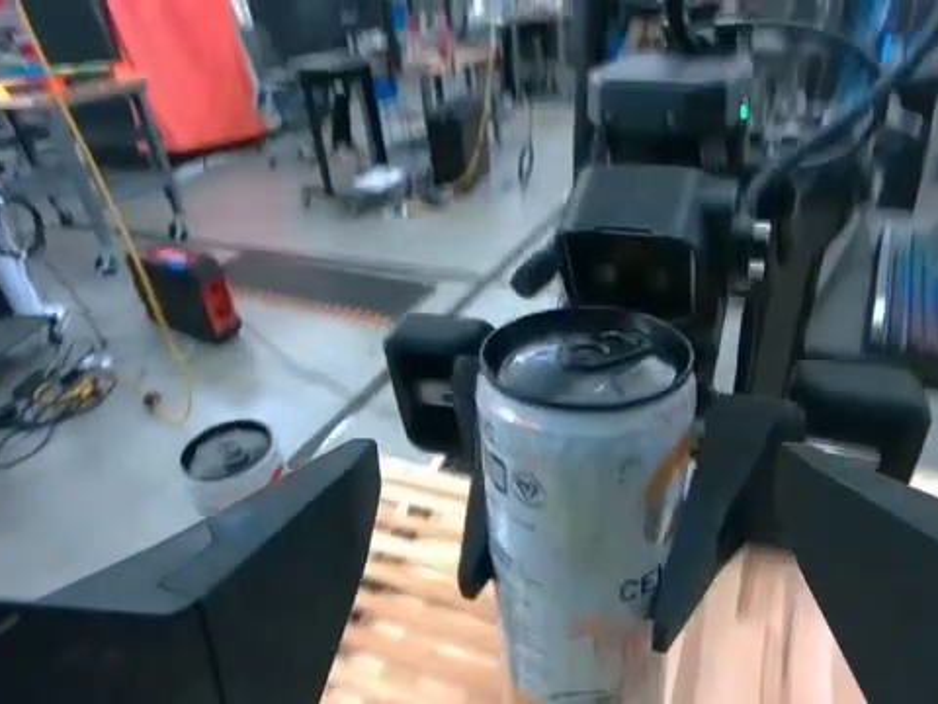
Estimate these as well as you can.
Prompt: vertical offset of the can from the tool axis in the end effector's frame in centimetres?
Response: 2.3 centimeters down

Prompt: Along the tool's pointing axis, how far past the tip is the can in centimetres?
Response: 3.2 centimeters

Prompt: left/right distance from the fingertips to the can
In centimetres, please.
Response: 0.5 centimeters right

